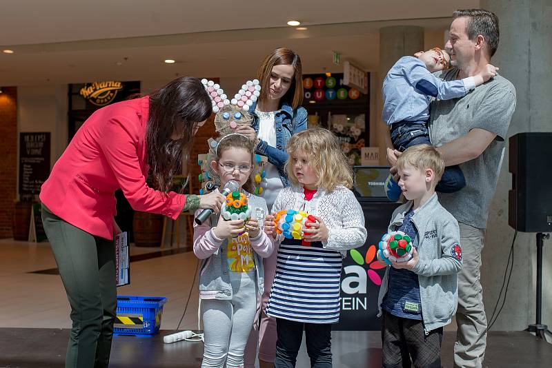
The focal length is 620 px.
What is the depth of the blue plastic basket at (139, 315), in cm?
377.3
